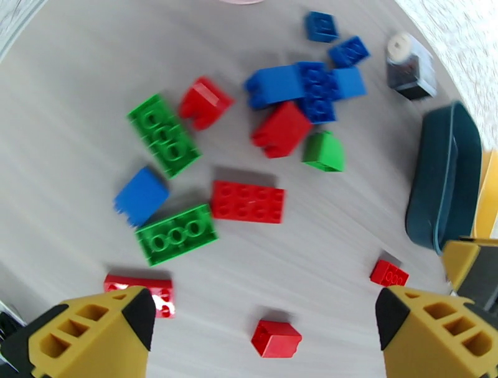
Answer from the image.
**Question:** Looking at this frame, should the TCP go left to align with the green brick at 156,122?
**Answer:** Yes

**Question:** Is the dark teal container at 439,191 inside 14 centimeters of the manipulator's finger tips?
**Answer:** No

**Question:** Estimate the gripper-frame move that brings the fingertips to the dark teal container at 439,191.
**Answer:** Right by 23.9 centimeters, down by 5.2 centimeters, forward by 18.4 centimeters

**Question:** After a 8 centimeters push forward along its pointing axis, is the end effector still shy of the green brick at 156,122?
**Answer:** Yes

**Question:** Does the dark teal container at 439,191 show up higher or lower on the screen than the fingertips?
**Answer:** Higher

